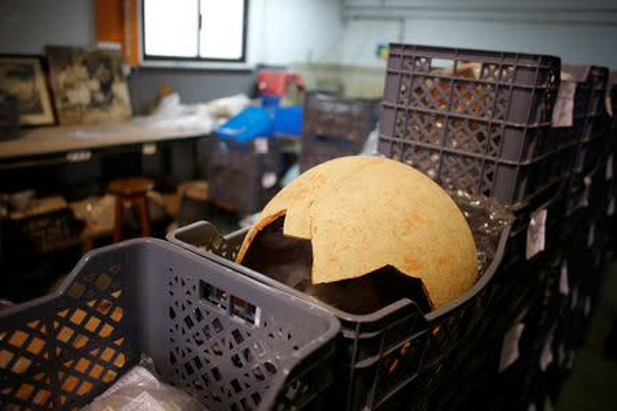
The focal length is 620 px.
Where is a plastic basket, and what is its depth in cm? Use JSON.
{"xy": [472, 118], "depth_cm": 182.1}
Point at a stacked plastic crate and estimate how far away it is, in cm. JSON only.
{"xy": [335, 126], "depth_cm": 329.0}
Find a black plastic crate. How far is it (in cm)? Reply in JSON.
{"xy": [480, 171], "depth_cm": 185.0}
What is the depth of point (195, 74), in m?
4.622
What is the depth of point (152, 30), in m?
4.225
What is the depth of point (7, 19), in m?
3.478
